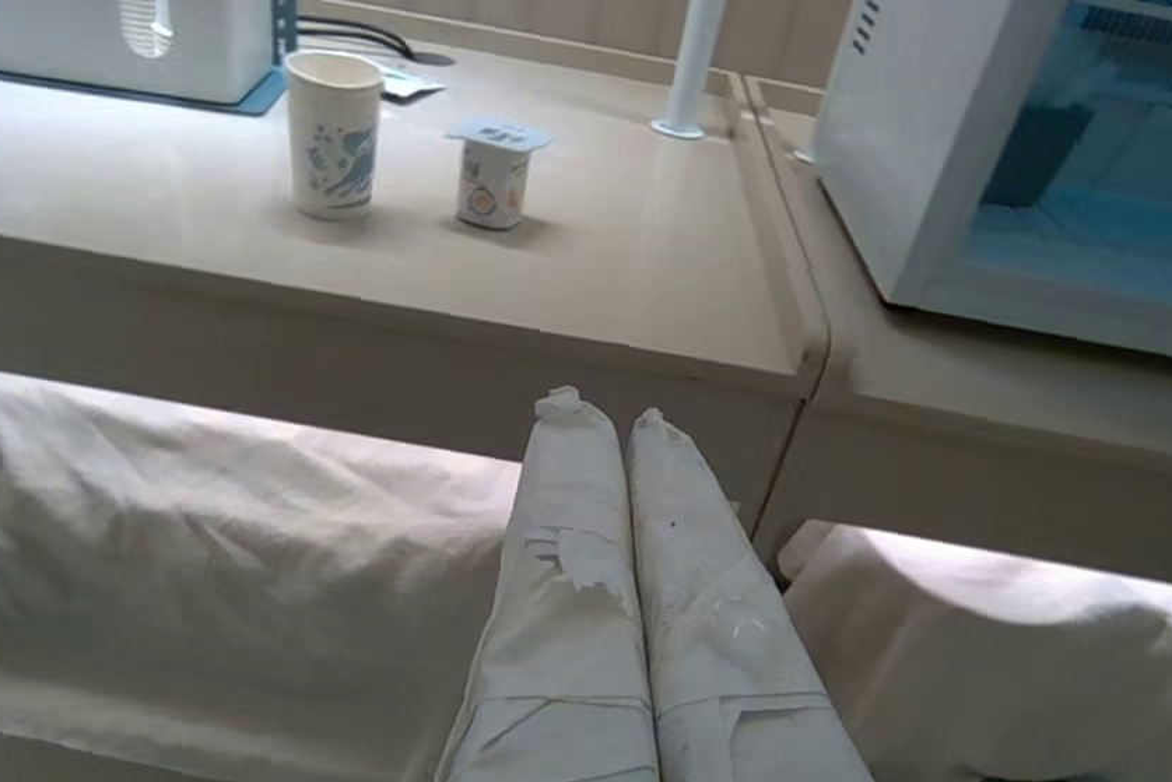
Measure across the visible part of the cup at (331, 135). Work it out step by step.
Real span ~ 5.7 cm
Endpoints: (288, 135), (376, 135)
Span in pixels = 376 - 288 = 88 px
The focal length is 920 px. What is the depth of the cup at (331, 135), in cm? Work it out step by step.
Depth = focal length * real span / span in pixels = 920 * 5.7 / 88 = 59.6 cm
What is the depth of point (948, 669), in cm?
83.2
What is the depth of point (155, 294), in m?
0.56
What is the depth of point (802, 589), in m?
0.90
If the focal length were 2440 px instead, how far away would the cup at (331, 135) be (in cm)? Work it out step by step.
Depth = focal length * real span / span in pixels = 2440 * 5.7 / 88 = 158.0 cm
